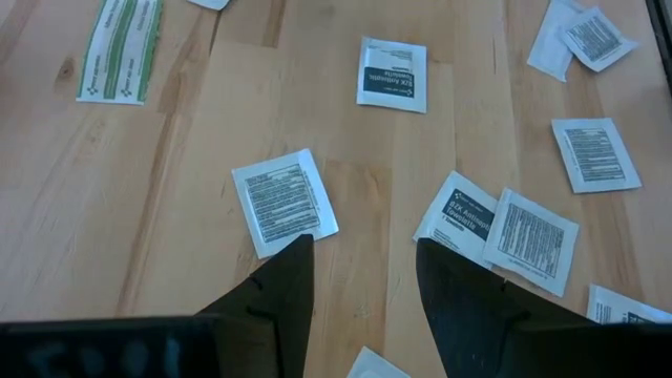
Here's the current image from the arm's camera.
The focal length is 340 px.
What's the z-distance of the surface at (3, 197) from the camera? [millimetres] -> 185 millimetres
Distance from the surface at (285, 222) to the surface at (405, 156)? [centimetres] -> 8.9 centimetres
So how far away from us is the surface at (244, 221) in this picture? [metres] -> 0.198 metres
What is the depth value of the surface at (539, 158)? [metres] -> 0.238 metres
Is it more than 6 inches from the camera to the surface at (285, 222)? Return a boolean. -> True
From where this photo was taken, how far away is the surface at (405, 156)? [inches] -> 8.8 inches
